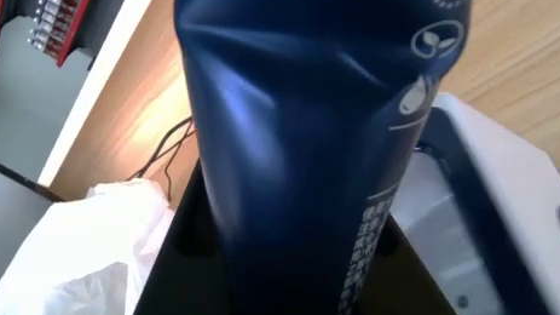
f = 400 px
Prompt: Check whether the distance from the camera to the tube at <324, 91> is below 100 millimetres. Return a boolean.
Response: true

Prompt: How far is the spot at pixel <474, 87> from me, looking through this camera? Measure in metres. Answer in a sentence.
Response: The spot at pixel <474, 87> is at a depth of 0.240 metres.

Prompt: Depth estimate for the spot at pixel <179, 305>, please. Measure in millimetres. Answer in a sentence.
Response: From the lens, the spot at pixel <179, 305> is about 68 millimetres away.

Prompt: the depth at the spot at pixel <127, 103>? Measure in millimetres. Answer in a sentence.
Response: The spot at pixel <127, 103> has a depth from the camera of 611 millimetres.

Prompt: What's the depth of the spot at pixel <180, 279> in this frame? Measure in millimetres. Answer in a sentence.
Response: The z-distance from the camera to the spot at pixel <180, 279> is 73 millimetres.

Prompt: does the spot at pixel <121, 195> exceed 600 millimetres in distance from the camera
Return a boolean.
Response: false

